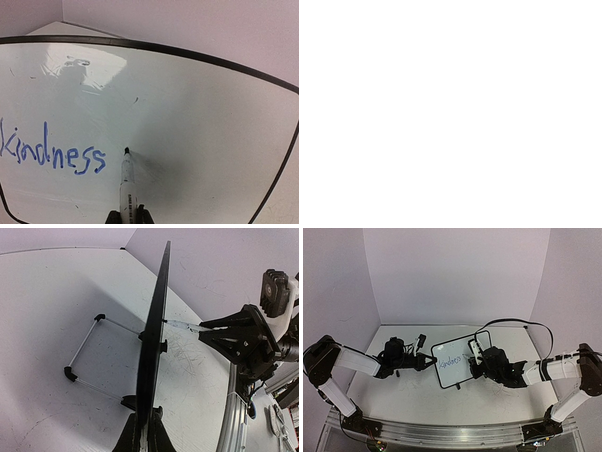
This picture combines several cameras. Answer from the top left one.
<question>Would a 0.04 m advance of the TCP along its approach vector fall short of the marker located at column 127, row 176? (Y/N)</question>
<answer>N</answer>
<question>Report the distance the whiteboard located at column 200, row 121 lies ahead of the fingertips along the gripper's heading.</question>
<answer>4.9 cm</answer>
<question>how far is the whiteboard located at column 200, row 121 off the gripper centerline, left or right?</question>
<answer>Right: 4.9 cm</answer>
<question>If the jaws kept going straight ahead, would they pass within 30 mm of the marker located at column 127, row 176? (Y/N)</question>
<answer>Y</answer>
